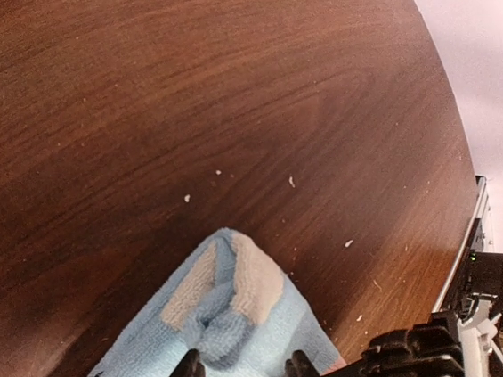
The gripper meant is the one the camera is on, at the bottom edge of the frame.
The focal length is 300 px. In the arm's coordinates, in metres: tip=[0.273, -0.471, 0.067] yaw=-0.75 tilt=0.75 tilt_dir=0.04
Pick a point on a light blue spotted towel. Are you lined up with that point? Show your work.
Light blue spotted towel: at (230, 306)
Where the gripper would land, going straight down: (214, 343)
Offset right in the image ≈ 0.008 m
Offset up in the image ≈ 0.015 m
Image right, in the arm's axes = (cos(yaw), sin(yaw)) = (cos(-0.75), sin(-0.75)) = (0.732, -0.682)
Image up, in the arm's axes = (-sin(yaw), cos(yaw)) = (0.682, 0.732)
Move = offset right * image right + offset up * image up = 0.008 * (0.732, -0.682) + 0.015 * (0.682, 0.732) = (0.016, 0.006) m
Goal = tip + move = (0.273, -0.471) + (0.016, 0.006) = (0.289, -0.465) m
Length of the move = sqrt(0.016^2 + 0.006^2) = 0.017 m
Lined up (within 0.02 m)? 0.017 < 0.02, so yes
